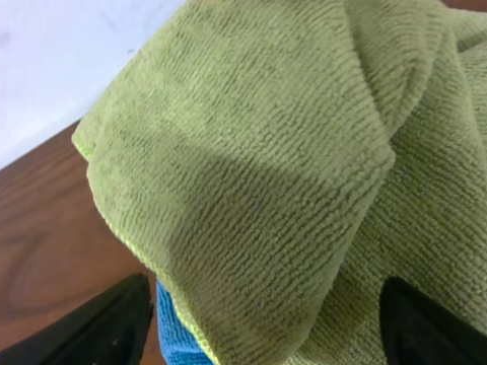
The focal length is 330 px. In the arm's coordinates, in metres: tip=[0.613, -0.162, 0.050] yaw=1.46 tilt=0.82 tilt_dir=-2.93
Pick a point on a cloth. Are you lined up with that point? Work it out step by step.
Cloth: pixel (312, 140)
Going straight down, the gripper lands at: (263, 301)
Error right in the image ≈ 0.020 m
Error up in the image ≈ 0.038 m
Image right, in the arm's axes = (cos(yaw), sin(yaw)) = (cos(1.46), sin(1.46)) = (0.111, 0.994)
Image up, in the arm's axes = (-sin(yaw), cos(yaw)) = (-0.994, 0.111)
Move = error right × image right + error up × image up = 0.020 × (0.111, 0.994) + 0.038 × (-0.994, 0.111) = (-0.036, 0.024) m
Target = tip + move = (0.613, -0.162) + (-0.036, 0.024) = (0.577, -0.138) m
Length of the move = √((-0.036)² + 0.024²) = 0.043 m
Lined up (within 0.02 m)? 0.043 ≥ 0.02, so no
